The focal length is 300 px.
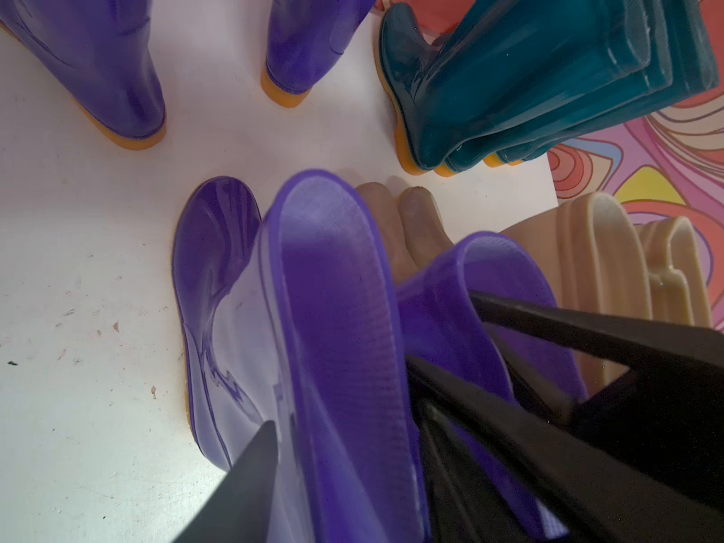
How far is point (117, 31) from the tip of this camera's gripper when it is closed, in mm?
234

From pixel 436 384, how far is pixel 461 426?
0.043 ft

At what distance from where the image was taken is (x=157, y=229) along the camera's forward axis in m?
0.288

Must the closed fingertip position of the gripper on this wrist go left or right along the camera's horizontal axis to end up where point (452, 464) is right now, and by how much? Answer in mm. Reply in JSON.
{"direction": "right", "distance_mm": 26}

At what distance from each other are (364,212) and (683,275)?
25.7 cm

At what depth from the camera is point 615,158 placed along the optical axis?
2.151ft

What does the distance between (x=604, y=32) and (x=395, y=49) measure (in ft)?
0.905

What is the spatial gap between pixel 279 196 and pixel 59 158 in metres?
0.314

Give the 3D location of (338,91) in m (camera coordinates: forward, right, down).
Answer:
(0.428, -0.034, -0.240)

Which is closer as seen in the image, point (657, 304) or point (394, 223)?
point (657, 304)

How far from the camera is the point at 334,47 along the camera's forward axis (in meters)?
0.318

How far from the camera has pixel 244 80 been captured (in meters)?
0.356

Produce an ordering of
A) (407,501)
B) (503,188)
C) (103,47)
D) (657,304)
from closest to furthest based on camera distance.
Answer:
1. (407,501)
2. (103,47)
3. (657,304)
4. (503,188)

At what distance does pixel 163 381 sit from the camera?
0.273 meters

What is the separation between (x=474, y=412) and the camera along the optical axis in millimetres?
87

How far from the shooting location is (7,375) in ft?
0.730

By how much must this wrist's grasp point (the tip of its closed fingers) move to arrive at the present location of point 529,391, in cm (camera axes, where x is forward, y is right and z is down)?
(3.0, 7.1, -0.4)

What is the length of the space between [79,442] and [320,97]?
16.89 inches

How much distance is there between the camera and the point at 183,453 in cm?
27.4

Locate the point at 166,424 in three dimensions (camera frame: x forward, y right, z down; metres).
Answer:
(0.270, -0.178, 0.130)

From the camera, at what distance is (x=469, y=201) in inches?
21.44

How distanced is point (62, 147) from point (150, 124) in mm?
80

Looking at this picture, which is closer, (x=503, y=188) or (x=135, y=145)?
(x=135, y=145)

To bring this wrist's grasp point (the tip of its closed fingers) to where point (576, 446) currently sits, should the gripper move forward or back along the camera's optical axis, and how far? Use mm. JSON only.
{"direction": "back", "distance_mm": 21}

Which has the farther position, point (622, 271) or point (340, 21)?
point (340, 21)

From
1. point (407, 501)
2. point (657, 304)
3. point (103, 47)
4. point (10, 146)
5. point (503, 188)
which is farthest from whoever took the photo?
point (503, 188)

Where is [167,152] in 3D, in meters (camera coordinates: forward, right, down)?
(0.302, -0.200, -0.114)
